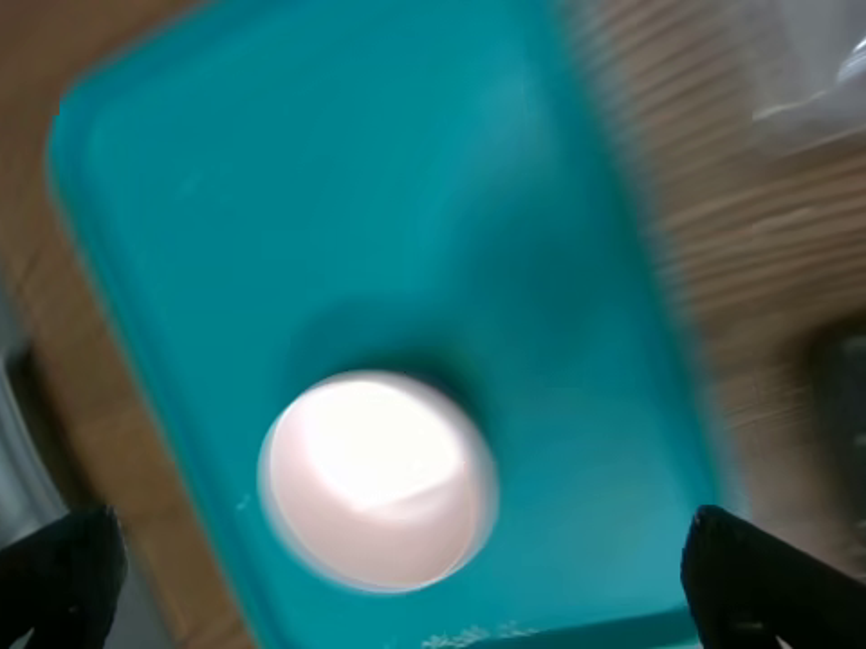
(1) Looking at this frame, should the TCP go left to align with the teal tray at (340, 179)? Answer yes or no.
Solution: yes
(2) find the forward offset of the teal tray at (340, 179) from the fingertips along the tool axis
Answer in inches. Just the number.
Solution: 10.1
